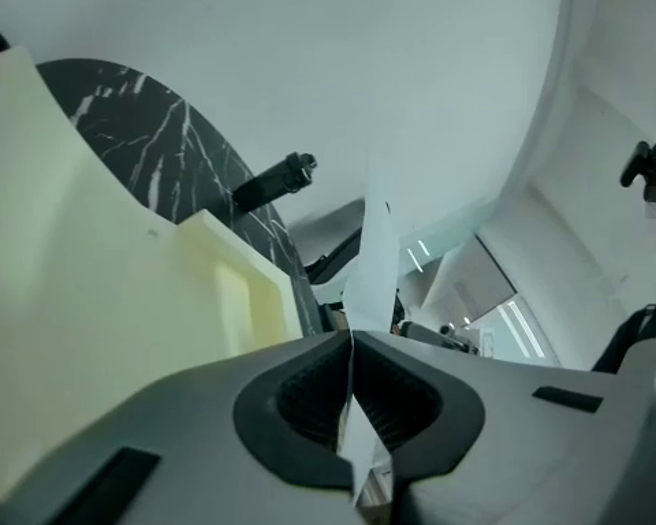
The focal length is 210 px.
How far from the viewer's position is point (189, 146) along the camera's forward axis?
35.0 cm

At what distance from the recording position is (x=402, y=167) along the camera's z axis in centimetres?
105.7

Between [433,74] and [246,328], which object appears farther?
[433,74]

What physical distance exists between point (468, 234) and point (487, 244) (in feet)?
1.218

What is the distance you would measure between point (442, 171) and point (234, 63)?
130.6 centimetres

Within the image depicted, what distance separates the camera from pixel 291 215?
1126mm

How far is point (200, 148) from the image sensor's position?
390 mm

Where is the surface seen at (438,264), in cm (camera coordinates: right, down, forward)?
(241.5, 8.5, 420.3)

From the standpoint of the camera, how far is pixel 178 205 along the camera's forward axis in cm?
28.7

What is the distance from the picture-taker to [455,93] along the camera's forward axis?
0.701m

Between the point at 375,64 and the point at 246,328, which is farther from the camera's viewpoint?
the point at 375,64

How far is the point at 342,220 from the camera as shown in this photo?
4.307 ft

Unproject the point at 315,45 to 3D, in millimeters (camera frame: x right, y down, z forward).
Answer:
(-59, -684, 454)

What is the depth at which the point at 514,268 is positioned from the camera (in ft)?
6.984

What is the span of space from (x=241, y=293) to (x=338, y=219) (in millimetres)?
1007

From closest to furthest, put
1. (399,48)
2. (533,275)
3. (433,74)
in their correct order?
(399,48) → (433,74) → (533,275)

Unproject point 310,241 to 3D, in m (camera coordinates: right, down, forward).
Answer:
(-0.117, -0.142, 1.392)

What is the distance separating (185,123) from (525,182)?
3.554 m

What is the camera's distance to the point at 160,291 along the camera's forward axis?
0.699 ft

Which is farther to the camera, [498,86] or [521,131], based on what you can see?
[521,131]

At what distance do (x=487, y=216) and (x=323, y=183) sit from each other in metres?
2.292

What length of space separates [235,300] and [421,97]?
105.1 cm

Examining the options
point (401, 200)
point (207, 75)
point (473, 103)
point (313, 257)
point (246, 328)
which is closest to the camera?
point (246, 328)
